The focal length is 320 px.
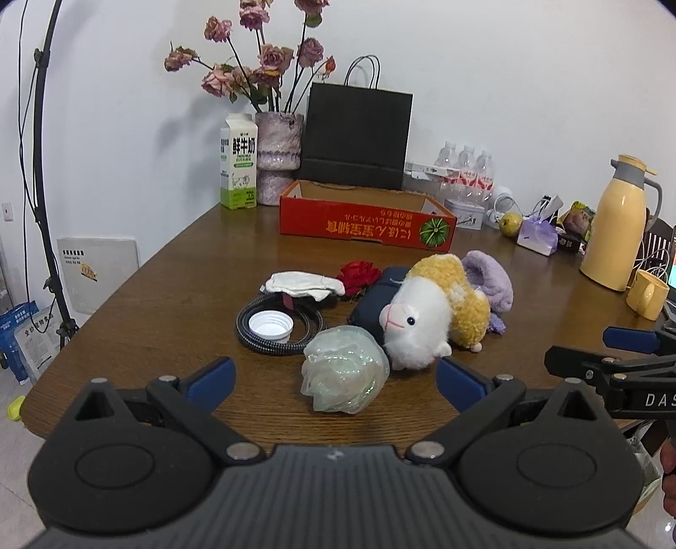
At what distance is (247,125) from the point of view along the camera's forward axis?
2.174 ft

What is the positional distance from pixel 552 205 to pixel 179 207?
42.27 inches

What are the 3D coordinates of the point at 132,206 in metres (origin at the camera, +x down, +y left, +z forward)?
(-0.248, 0.673, 0.861)

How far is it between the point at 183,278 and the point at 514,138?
984mm

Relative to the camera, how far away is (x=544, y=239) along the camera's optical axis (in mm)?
673

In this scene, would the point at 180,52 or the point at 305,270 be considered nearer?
the point at 305,270

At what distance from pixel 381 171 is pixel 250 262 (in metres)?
0.454

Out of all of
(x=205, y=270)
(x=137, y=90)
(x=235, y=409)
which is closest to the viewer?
(x=235, y=409)

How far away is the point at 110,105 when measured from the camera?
0.702 meters

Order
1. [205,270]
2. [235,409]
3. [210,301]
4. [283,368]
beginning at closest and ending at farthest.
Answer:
[235,409], [283,368], [210,301], [205,270]

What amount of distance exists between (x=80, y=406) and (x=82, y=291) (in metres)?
1.313

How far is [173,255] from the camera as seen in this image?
17.74 inches

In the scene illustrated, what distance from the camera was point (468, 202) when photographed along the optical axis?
830mm

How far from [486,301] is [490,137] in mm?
767

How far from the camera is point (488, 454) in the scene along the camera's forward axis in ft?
0.178

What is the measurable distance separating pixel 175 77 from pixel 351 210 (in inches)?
28.05

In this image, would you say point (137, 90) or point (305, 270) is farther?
point (137, 90)

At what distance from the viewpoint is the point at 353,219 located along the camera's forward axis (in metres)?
0.555

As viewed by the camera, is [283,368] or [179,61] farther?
[179,61]

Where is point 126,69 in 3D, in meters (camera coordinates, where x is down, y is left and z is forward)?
(-0.674, 0.667, 0.655)

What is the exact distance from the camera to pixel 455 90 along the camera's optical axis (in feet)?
2.468

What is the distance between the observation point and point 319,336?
0.217 metres

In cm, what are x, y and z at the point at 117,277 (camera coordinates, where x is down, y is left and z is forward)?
(-1.6, 80.2, 95.3)
